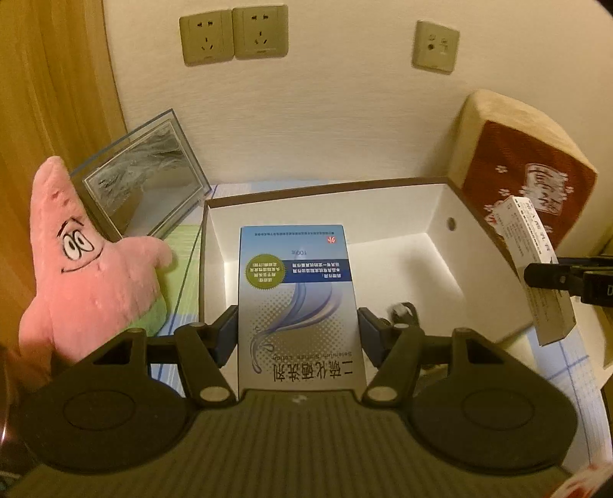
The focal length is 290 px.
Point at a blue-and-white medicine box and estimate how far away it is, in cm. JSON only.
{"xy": [292, 290], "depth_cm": 14.5}
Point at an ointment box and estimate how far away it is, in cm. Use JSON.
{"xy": [525, 233], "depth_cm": 17.7}
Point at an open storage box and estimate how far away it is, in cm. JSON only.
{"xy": [402, 214], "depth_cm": 41.0}
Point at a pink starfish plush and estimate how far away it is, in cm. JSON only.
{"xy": [84, 268], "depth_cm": 22.2}
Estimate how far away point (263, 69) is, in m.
0.399
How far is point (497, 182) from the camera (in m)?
0.352
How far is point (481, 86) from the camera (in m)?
0.409
